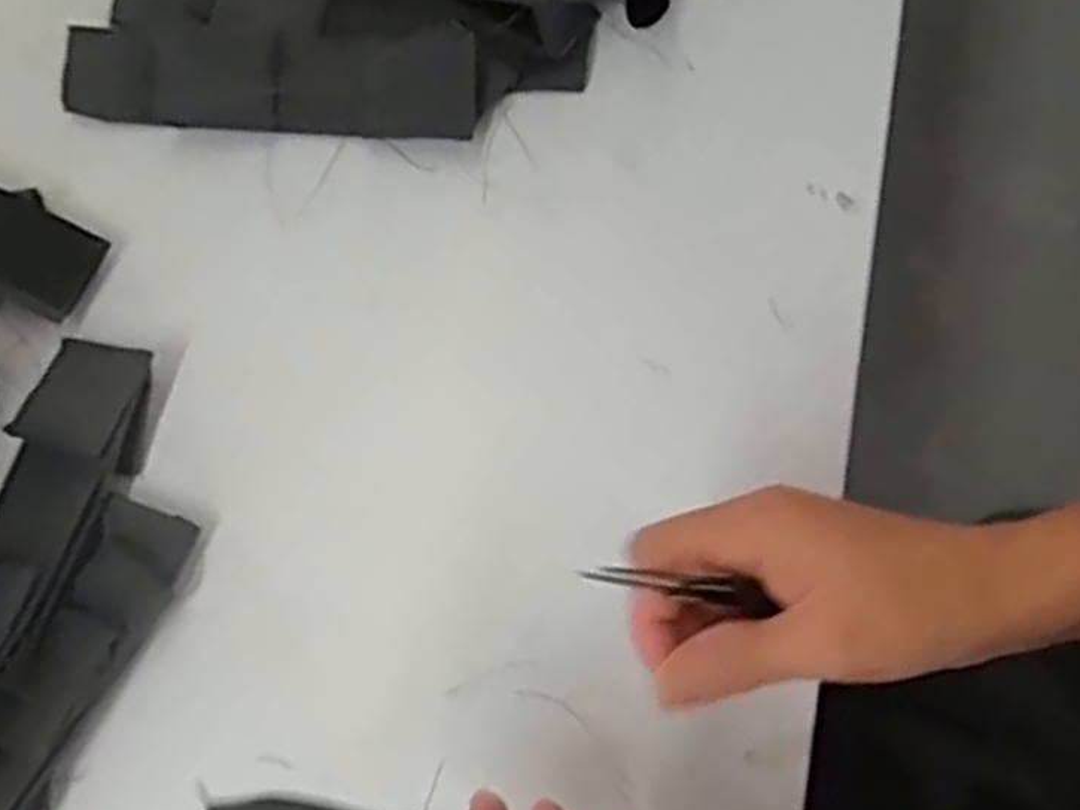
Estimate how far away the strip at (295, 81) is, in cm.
49.7
